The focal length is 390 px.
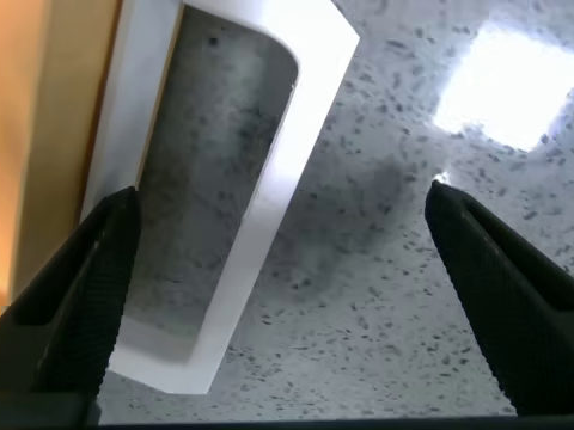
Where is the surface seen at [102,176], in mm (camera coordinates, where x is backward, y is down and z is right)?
(-123, -13, -61)

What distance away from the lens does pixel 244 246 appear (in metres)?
0.137

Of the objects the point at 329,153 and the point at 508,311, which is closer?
the point at 508,311

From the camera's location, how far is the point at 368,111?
14.2 cm

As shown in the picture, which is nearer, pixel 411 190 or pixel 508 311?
pixel 508 311

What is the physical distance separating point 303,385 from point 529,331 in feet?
0.427

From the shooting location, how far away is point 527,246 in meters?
0.091

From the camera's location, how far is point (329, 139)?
0.147 m

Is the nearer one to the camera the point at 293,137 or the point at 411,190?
the point at 293,137

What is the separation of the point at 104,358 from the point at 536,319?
93 millimetres

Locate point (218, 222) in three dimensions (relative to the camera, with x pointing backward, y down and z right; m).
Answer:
(-0.163, 0.003, -0.029)

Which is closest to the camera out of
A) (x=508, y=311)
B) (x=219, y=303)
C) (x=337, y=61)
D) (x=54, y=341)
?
(x=54, y=341)

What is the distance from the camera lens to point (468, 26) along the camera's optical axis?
13.0cm

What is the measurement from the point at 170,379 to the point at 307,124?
0.120 meters

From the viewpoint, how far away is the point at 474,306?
101 millimetres

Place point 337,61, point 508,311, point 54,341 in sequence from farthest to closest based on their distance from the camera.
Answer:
point 337,61 → point 508,311 → point 54,341

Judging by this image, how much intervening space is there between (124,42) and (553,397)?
134 millimetres

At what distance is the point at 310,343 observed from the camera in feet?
0.592

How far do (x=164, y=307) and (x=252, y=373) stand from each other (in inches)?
2.15

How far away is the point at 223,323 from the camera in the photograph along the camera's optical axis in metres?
0.150

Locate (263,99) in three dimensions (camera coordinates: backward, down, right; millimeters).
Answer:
(-143, -43, -9)

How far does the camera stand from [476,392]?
0.597 ft

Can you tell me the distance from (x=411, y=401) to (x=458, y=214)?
12.2 cm
